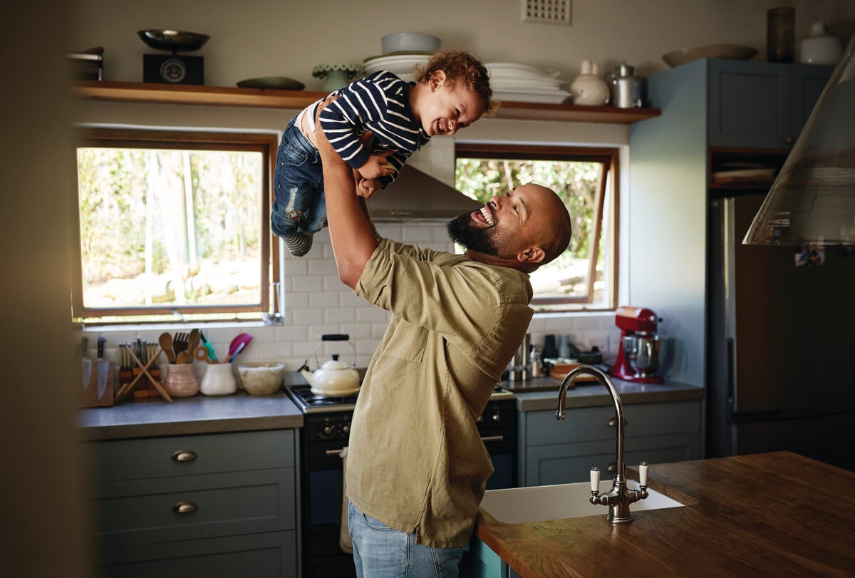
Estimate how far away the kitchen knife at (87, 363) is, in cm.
354.1
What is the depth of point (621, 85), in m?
4.45
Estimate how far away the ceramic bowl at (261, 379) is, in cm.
386.9
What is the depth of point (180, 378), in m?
3.81
